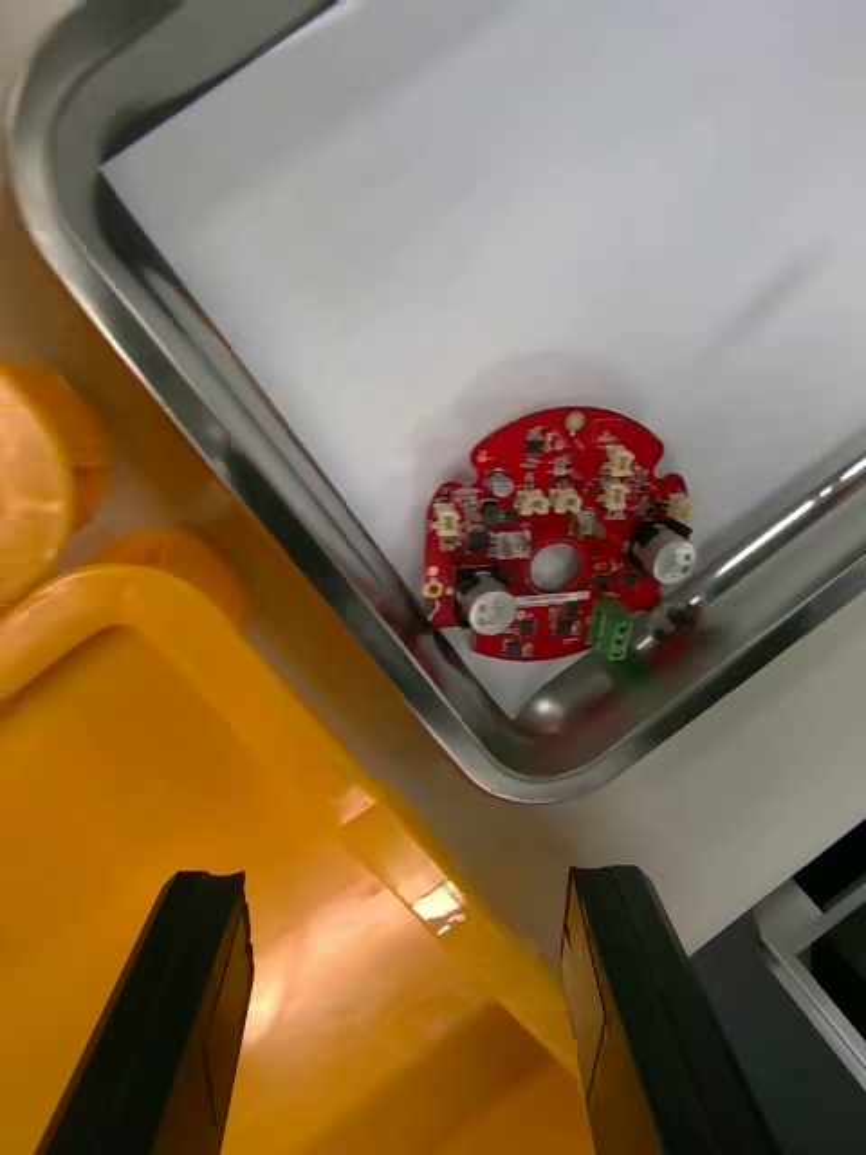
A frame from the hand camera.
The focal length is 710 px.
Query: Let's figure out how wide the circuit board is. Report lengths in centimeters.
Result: 8.6 cm.
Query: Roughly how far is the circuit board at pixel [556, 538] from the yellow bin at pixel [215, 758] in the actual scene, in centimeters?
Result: 13.6 cm.
